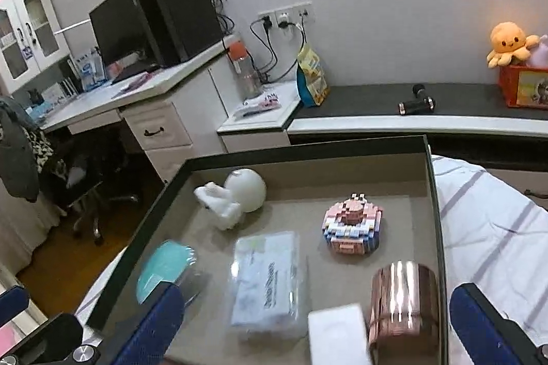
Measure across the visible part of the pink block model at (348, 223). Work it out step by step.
Real span ≈ 5.0 cm
Edges: (323, 220), (380, 227)
Span in the image = √((380 - 323)² + (227 - 220)²) = 57 px
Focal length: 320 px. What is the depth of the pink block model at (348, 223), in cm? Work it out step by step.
Distance = focal length · real span / span in the image = 320 · 5.0 / 57 = 28.1 cm
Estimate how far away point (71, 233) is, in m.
1.750
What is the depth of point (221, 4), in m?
1.204
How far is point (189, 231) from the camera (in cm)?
35.0
